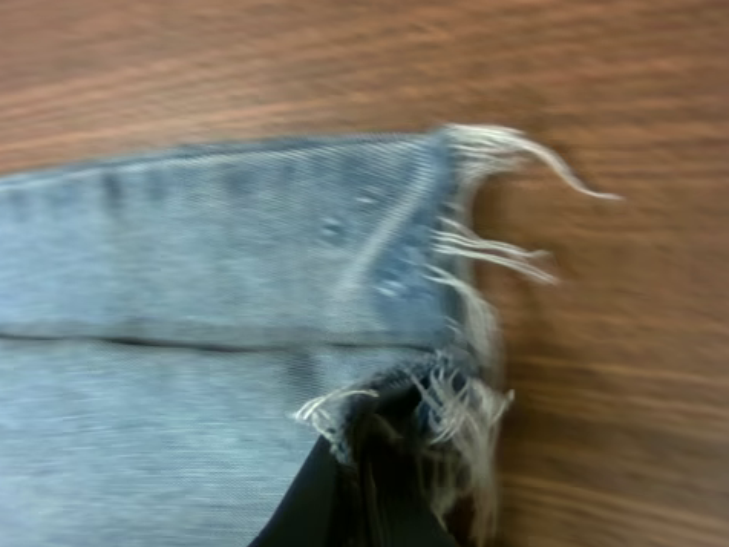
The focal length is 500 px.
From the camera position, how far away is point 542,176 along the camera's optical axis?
0.318 feet

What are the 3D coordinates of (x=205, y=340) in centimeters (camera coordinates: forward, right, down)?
(13.3, -4.3, 1.8)

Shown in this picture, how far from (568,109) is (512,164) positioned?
0.014 meters

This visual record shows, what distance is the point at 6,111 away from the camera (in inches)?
6.11

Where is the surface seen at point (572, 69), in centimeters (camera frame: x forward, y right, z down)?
(9.3, 3.9, -3.8)

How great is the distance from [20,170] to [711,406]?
0.633ft

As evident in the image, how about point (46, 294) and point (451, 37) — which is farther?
point (46, 294)

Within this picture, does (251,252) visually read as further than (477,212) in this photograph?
Yes

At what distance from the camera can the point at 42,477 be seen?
164mm

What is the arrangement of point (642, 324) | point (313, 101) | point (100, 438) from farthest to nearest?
point (100, 438), point (313, 101), point (642, 324)

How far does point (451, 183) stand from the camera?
10.2 cm

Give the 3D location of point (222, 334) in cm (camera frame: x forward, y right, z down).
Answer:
(13.1, -3.7, 1.6)

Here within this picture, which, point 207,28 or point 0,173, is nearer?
point 207,28

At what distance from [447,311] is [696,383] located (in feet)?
0.152

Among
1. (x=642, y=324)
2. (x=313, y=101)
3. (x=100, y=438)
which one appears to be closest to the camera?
(x=642, y=324)

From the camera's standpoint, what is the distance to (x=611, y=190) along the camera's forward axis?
0.093 meters

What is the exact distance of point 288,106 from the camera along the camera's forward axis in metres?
0.116

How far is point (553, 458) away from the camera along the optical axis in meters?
0.101

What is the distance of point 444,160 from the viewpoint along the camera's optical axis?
0.334 ft

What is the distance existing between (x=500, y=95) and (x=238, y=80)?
0.063 m

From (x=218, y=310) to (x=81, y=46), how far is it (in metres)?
0.087

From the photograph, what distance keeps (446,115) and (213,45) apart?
0.063 meters

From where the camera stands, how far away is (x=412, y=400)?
0.352 feet
